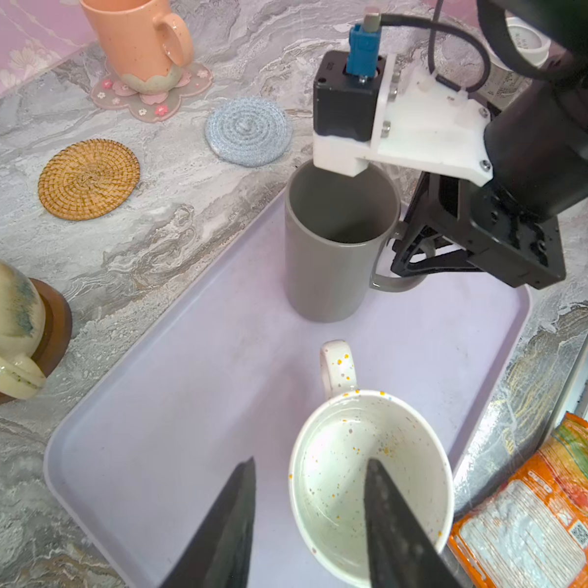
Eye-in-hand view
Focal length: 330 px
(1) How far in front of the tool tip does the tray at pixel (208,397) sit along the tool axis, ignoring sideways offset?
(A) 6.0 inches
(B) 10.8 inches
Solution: (A) 6.0 inches
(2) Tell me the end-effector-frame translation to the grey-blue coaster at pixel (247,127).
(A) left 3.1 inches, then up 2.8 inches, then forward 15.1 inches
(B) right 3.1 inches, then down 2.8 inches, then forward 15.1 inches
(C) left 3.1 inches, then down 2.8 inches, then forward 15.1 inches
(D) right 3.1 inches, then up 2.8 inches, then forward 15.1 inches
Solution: (A) left 3.1 inches, then up 2.8 inches, then forward 15.1 inches
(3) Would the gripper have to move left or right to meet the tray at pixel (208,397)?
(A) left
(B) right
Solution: (A) left
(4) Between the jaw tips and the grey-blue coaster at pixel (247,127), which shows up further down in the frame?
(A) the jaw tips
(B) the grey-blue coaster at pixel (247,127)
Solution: (A) the jaw tips
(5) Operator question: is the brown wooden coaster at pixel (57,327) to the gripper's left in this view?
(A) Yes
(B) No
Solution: (A) Yes
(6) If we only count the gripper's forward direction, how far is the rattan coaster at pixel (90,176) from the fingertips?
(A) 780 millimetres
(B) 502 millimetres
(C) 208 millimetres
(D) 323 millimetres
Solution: (D) 323 millimetres
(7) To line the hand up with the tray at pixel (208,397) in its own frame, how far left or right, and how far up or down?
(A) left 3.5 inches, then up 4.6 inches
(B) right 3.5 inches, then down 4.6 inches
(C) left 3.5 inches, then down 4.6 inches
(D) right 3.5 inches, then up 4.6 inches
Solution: (C) left 3.5 inches, then down 4.6 inches
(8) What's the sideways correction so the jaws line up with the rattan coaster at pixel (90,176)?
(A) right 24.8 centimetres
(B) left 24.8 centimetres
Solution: (B) left 24.8 centimetres
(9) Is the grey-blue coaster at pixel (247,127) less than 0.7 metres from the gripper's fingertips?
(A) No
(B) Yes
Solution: (B) Yes
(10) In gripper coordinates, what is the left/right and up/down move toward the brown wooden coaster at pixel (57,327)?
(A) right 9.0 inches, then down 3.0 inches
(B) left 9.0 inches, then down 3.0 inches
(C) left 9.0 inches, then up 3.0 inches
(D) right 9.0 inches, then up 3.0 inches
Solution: (B) left 9.0 inches, then down 3.0 inches
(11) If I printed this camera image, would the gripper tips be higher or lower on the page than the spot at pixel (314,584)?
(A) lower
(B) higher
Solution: (B) higher
